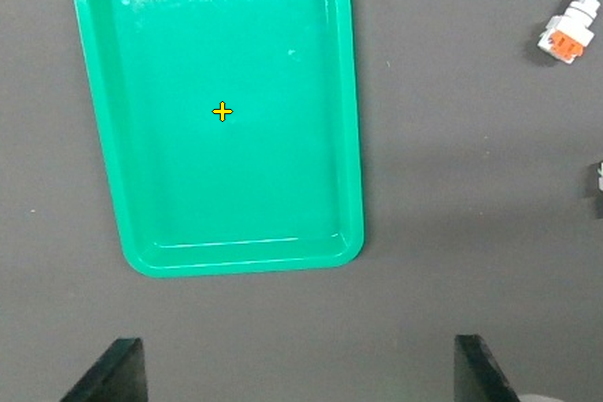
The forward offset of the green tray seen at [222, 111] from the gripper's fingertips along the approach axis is 16 in.
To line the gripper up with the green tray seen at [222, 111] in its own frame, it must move 4 in up.
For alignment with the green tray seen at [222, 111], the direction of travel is left.
